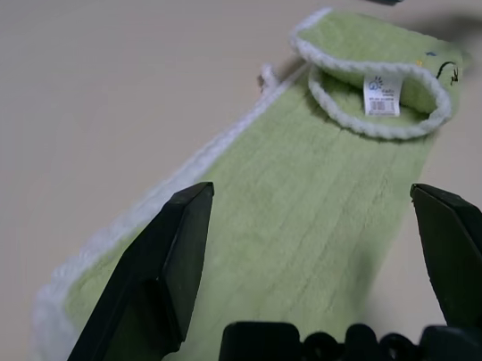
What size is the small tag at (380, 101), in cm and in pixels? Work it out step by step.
Real size ≈ 2.5 cm
Endpoints: (379, 115), (383, 77)
Size in the image = √((383 − 379)² + (115 − 77)²) = 38 px
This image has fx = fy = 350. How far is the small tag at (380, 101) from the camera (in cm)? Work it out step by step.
Distance = focal length × real size / size in the image = 350 × 2.5 / 38 = 23.0 cm
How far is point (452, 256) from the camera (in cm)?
9.0
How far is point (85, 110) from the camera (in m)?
0.231
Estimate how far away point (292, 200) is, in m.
0.187
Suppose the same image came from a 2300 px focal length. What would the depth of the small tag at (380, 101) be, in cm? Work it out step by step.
Distance = focal length × real size / size in the image = 2300 × 2.5 / 38 = 151.3 cm
